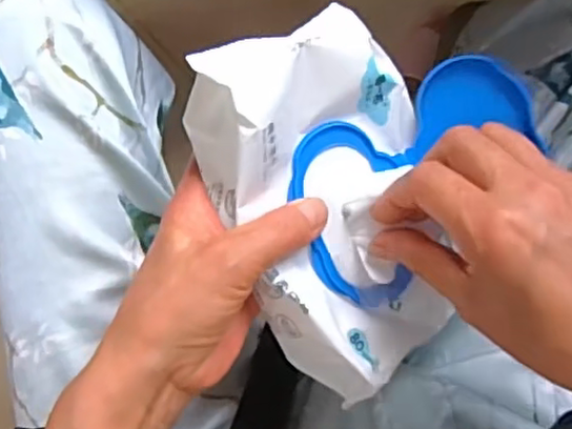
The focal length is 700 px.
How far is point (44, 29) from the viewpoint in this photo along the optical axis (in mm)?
392

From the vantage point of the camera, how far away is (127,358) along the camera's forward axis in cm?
30.0

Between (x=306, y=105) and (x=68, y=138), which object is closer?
(x=306, y=105)

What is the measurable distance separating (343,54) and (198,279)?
0.123 m

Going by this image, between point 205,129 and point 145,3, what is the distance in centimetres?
61.0

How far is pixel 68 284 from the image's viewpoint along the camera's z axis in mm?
378

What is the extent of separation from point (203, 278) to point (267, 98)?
3.26 inches

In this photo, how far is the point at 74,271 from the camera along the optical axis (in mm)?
379

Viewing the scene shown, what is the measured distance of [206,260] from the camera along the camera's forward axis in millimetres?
305

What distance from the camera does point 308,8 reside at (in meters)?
0.927

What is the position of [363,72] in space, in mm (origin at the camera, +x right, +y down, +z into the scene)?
(36, -67, 334)

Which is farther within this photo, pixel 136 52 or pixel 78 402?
pixel 136 52

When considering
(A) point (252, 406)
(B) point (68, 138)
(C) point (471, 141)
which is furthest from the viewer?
(A) point (252, 406)

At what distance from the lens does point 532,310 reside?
0.919 ft

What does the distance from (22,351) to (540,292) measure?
0.270 meters

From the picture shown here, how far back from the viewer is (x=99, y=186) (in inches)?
15.60

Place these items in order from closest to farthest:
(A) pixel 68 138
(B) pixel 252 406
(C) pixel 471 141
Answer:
(C) pixel 471 141, (A) pixel 68 138, (B) pixel 252 406

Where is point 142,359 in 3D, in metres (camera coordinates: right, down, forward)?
(-0.062, 0.062, 0.299)

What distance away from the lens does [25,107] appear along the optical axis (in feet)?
1.266

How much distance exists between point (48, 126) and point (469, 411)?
0.931ft

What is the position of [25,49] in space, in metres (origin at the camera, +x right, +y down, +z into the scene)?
(-0.145, -0.092, 0.388)

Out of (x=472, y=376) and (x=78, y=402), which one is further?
(x=472, y=376)

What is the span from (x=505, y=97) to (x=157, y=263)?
192mm
